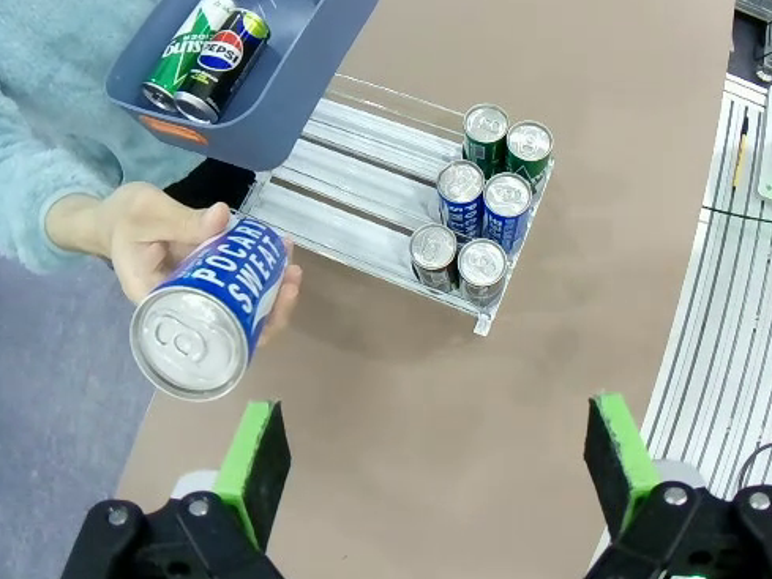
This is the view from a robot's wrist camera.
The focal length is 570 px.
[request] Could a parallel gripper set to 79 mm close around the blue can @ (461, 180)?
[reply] yep
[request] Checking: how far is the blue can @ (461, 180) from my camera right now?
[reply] That's 605 mm.
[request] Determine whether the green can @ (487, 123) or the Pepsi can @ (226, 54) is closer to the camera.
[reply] The nearer one is the Pepsi can.
